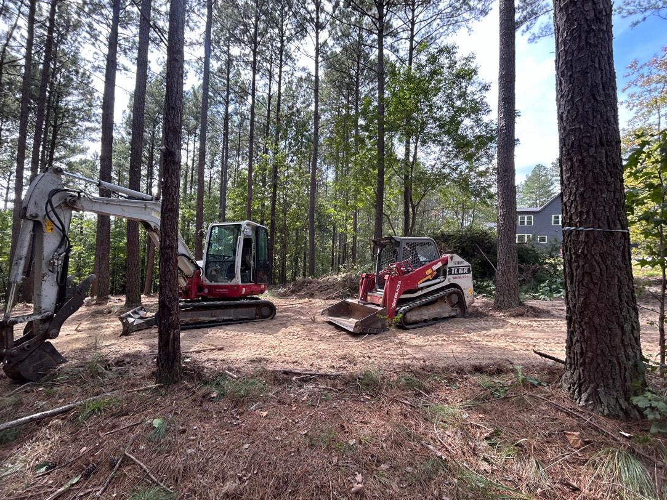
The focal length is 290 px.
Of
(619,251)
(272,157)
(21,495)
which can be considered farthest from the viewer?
(272,157)

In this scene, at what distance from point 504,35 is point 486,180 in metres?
7.13

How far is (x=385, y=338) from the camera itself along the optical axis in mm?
5518

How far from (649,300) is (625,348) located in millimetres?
10178

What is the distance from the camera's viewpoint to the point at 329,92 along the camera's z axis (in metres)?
20.2

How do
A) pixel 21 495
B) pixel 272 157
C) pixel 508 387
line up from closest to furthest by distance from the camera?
1. pixel 21 495
2. pixel 508 387
3. pixel 272 157

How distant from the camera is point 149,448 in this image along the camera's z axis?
221 centimetres

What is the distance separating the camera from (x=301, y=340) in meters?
5.48

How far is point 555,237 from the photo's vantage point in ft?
44.1

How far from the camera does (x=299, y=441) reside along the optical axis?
2.22 meters

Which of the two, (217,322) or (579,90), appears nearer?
(579,90)

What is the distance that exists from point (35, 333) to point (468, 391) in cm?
518

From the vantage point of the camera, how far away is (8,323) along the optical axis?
3.43 metres

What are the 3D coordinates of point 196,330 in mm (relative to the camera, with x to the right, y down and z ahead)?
(-3096, 1838, 6576)

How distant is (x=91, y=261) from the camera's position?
2052cm

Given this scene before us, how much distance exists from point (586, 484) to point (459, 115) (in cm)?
1233

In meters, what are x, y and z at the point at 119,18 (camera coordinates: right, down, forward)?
(-7.44, -8.04, 10.11)

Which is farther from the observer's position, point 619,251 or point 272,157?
point 272,157

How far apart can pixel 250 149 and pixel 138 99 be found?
26.1ft

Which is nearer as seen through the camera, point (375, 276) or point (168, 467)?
point (168, 467)

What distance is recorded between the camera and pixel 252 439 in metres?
2.27

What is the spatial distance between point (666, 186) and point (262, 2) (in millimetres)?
19424

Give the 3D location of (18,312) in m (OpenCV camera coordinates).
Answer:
(-9.73, 1.94, 8.98)
